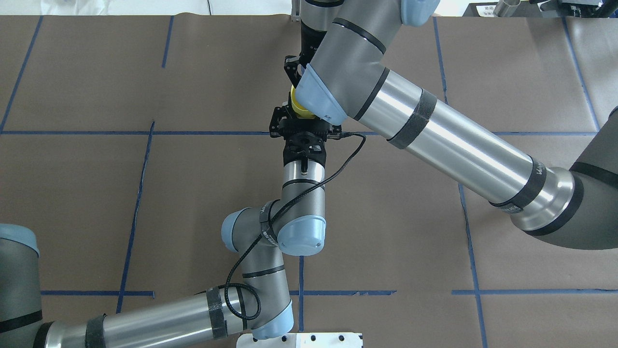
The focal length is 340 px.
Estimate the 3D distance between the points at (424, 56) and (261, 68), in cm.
47.7
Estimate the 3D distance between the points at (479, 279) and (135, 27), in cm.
117.0
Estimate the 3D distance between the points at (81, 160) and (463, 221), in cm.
96.8
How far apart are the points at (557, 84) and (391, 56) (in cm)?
47.6
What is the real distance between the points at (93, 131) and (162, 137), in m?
0.18
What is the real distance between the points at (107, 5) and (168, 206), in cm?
84.5
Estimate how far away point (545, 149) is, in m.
0.89
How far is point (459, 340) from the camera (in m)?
0.73
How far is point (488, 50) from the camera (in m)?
0.99
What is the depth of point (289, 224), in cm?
52.8
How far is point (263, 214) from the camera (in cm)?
56.9
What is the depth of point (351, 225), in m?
0.81
